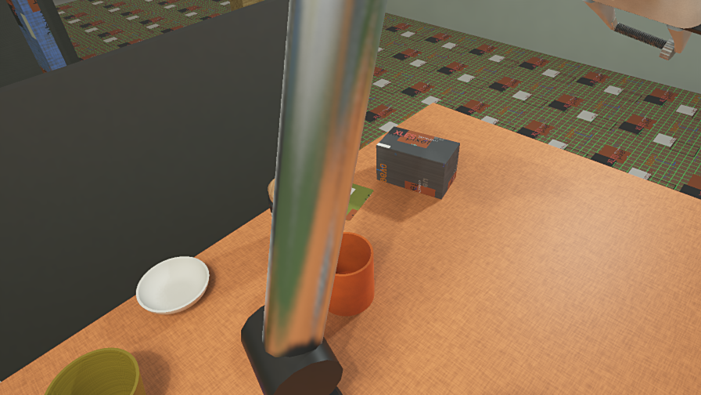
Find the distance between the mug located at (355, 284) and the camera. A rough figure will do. 55 cm
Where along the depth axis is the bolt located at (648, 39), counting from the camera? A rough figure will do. 39 cm
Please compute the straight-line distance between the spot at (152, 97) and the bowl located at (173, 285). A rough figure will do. 37 cm
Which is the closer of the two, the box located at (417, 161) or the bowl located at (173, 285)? the bowl
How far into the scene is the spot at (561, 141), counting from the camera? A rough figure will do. 200 cm
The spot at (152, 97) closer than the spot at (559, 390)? no
